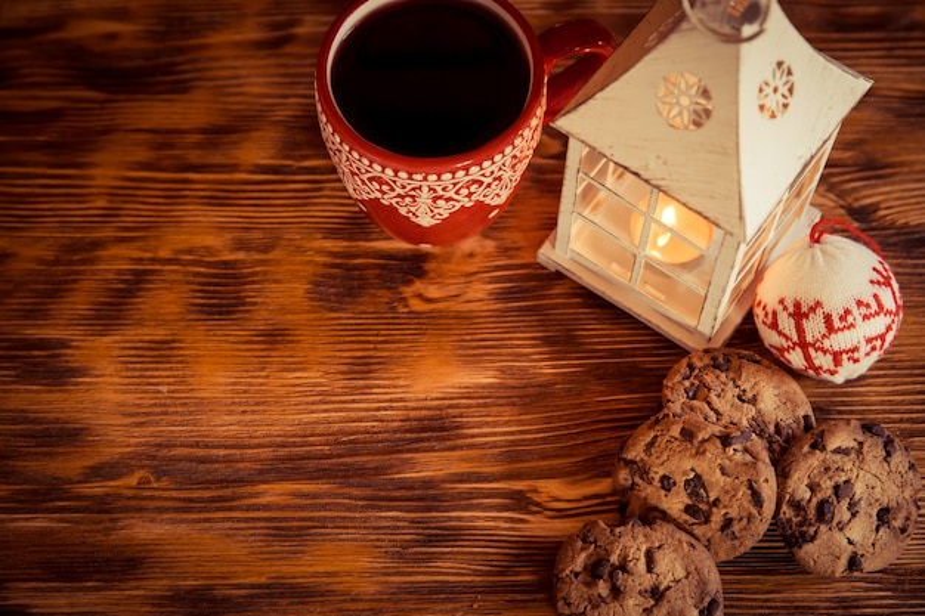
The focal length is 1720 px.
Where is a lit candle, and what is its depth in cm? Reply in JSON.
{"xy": [673, 232], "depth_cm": 74.6}
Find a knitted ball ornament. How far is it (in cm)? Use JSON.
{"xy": [828, 305], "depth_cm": 75.6}
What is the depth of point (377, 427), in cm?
80.1
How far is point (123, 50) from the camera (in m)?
0.88
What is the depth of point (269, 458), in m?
0.80
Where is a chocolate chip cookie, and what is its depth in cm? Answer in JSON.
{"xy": [699, 480], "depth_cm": 74.3}
